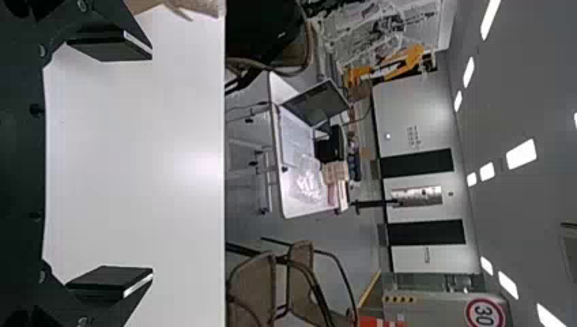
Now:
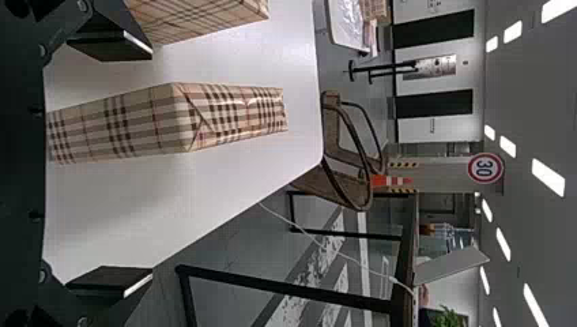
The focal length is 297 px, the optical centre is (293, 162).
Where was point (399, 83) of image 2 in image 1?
[389, 210]
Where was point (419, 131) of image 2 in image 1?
[414, 260]
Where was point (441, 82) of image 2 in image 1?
[430, 211]
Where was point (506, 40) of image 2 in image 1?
[483, 178]
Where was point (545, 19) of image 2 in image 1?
[511, 166]
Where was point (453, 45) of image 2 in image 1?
[437, 177]
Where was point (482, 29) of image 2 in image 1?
[461, 165]
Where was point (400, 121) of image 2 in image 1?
[394, 249]
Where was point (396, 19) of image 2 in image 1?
[382, 153]
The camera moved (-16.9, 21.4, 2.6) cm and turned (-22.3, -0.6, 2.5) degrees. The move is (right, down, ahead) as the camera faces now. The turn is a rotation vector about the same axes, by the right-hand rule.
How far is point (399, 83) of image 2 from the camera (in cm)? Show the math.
Same point in image 1: (389, 210)
Lens distortion: small
Without the rotation = (389, 210) rotated by (22.3, 0.6, -2.5) degrees = (394, 88)
Shift in x = 394 - 399 = -5 px, too small to triangulate
Depth ≈ 950.5 cm
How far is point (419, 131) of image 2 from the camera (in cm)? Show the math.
Same point in image 1: (414, 260)
Lens distortion: small
Without the rotation = (414, 260) rotated by (22.3, 0.6, -2.5) degrees = (414, 136)
Shift in x = 414 - 419 = -5 px, too small to triangulate
Depth ≈ 953.5 cm
